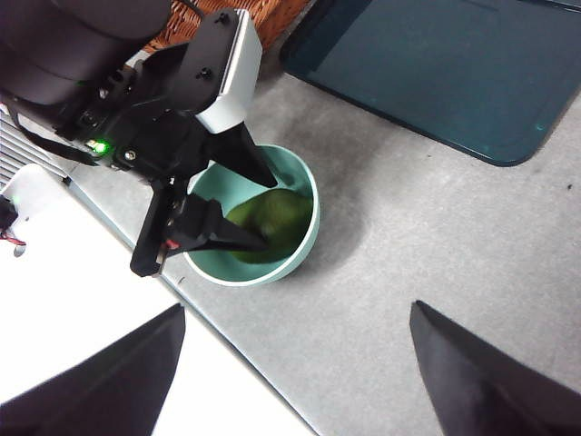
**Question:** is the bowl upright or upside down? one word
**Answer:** upright

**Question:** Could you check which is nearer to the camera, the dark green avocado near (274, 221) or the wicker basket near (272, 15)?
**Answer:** The nearer one is the dark green avocado.

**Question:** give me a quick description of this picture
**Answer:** A black robot gripper reaches into a teal bowl holding a dark green avocado on a grey surface, with a dark tray and part of a brown woven basket nearby.

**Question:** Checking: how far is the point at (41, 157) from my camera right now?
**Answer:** 52.4 centimetres from the camera.

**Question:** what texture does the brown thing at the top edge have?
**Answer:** woven wicker

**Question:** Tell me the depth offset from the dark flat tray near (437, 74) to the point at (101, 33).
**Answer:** I'd say -21.0 centimetres.

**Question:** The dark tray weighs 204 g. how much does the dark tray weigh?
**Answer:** 204 g

